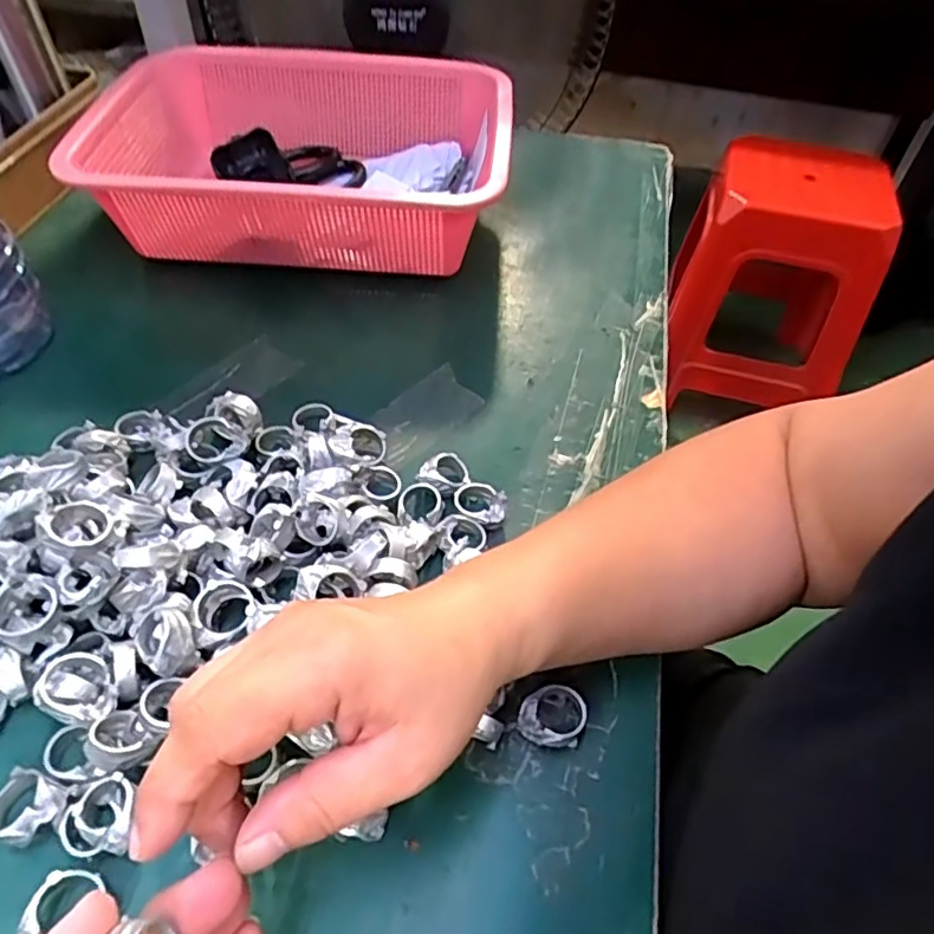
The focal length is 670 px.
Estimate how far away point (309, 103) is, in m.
0.479
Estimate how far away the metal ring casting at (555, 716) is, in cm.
29.6
